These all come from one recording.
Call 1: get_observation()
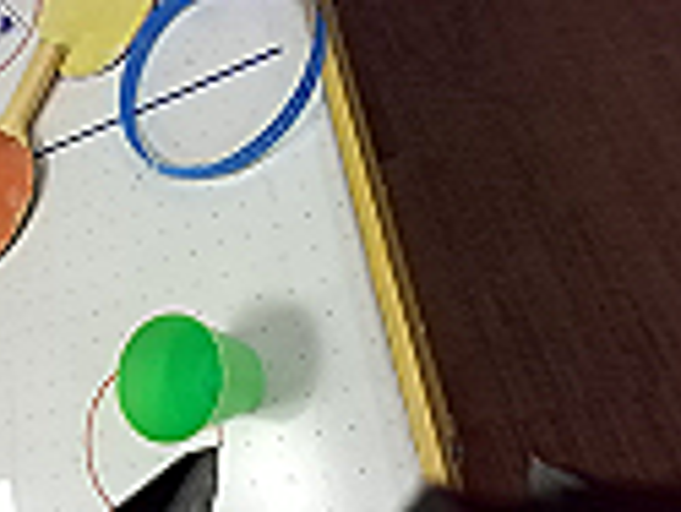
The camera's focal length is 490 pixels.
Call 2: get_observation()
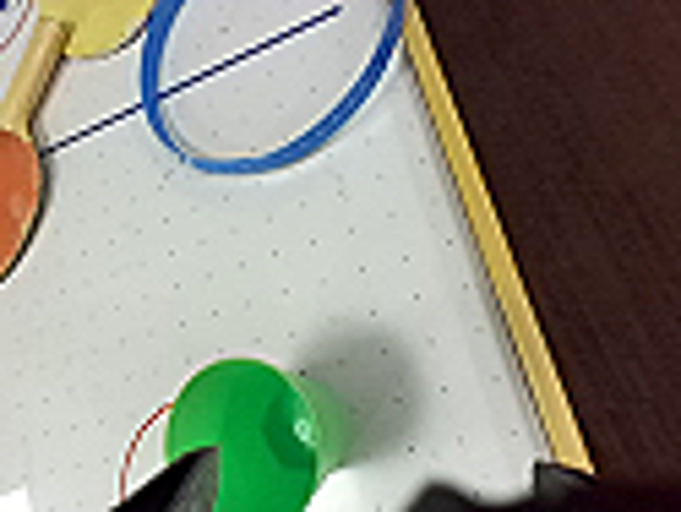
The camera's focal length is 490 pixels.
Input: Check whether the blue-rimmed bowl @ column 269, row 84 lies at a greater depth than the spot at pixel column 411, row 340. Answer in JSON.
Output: {"estimate": true}
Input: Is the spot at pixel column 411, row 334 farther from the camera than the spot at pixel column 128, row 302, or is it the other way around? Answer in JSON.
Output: {"estimate": "spot at pixel column 128, row 302"}
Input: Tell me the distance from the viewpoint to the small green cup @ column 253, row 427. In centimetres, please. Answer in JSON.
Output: {"estimate_cm": 28.4}
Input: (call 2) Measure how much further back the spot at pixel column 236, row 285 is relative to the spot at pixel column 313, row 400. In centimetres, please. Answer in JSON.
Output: {"estimate_cm": 9.3}
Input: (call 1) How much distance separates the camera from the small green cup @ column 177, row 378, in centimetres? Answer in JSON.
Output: {"estimate_cm": 34.0}
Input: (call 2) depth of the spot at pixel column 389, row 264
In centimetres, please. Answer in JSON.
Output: {"estimate_cm": 28.6}
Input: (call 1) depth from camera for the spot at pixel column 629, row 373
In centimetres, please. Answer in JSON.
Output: {"estimate_cm": 96.3}
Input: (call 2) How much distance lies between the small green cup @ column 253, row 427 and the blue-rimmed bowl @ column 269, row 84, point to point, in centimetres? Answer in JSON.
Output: {"estimate_cm": 22.8}
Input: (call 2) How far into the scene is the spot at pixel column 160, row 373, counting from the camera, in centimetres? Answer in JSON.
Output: {"estimate_cm": 32.2}
